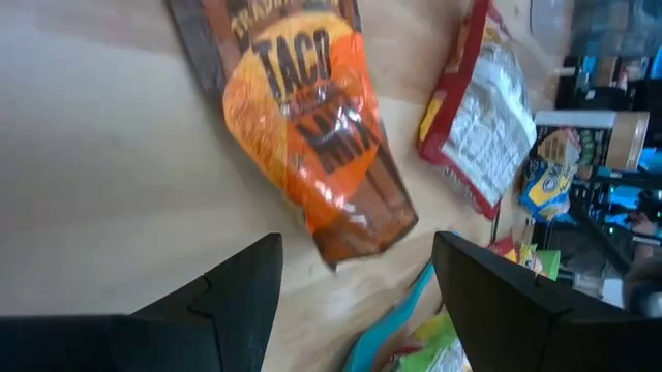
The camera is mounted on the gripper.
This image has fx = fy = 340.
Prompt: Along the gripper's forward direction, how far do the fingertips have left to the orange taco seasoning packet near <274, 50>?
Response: 0.027m

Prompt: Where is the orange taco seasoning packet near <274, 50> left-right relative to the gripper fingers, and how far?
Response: Left by 0.030m

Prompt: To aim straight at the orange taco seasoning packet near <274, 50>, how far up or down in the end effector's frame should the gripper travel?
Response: Up by 0.061m

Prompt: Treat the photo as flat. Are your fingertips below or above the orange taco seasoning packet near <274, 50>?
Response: Below

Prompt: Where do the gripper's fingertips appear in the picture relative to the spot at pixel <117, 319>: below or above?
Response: Above

